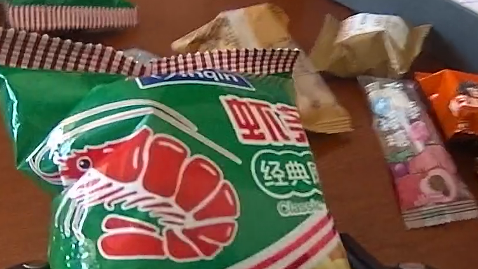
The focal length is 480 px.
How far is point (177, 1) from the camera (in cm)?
34.3
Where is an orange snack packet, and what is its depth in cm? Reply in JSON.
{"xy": [468, 103], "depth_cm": 20.7}
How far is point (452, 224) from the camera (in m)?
0.183
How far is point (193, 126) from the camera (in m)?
0.092
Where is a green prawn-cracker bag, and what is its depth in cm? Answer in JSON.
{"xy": [196, 250], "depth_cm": 8.1}
